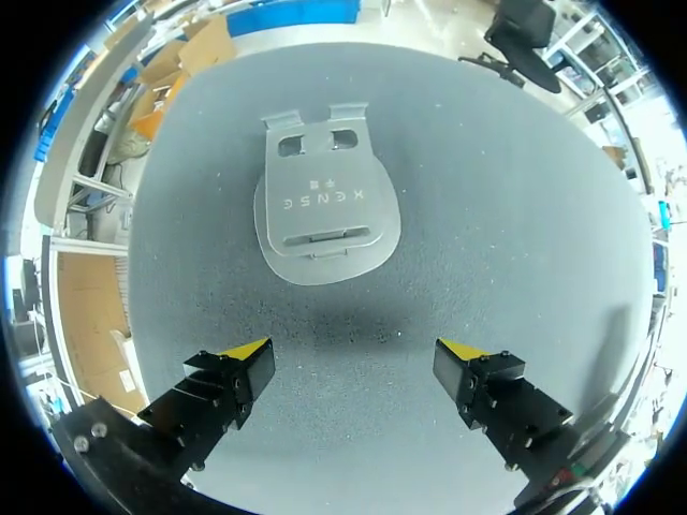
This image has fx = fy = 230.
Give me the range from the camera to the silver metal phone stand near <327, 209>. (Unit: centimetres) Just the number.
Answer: 10.8
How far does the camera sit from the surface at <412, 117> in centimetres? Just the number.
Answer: 13.6
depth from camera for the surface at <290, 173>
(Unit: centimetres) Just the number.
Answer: 10.8
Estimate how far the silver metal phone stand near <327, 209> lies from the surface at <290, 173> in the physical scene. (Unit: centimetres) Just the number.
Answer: 2.9
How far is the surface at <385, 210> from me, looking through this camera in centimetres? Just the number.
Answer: 13.1
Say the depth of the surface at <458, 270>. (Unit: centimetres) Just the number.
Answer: 13.5
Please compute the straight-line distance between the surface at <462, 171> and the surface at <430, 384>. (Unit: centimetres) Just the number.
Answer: 15.0
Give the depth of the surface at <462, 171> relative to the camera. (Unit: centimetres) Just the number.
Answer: 13.7
